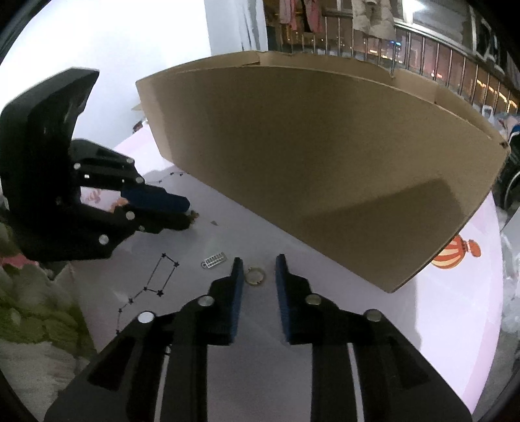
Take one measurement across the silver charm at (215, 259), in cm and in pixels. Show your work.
Actual size ≈ 1.9 cm
Opposite edges: (201, 266), (225, 255)
Size in the image = √((225 − 201)² + (266 − 255)²) = 26 px
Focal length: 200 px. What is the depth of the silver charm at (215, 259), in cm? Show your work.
Distance = focal length × actual size ÷ size in the image = 200 × 1.9 ÷ 26 = 14.6 cm
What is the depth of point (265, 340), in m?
0.099
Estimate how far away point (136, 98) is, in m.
1.103
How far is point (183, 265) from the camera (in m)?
0.136
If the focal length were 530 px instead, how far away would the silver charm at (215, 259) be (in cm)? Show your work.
Distance = focal length × actual size ÷ size in the image = 530 × 1.9 ÷ 26 = 38.7 cm
